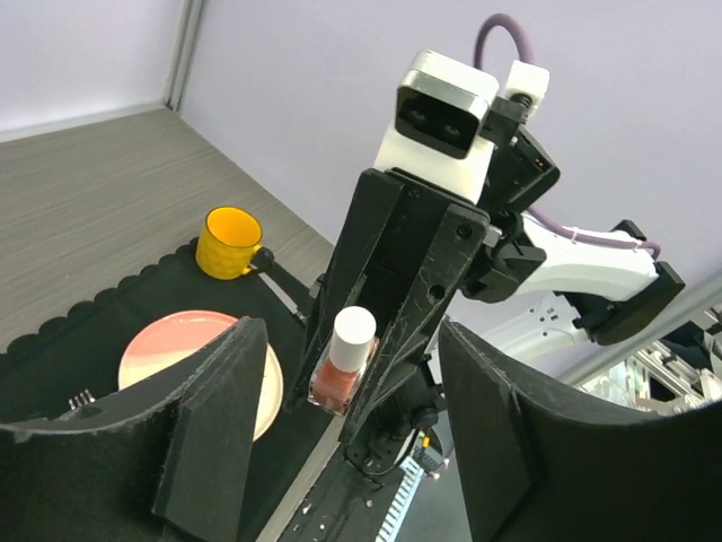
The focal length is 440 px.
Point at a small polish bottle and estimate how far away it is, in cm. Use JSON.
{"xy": [352, 343], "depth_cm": 16.5}
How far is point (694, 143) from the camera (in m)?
0.603
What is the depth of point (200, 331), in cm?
62.7
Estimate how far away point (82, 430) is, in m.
0.050
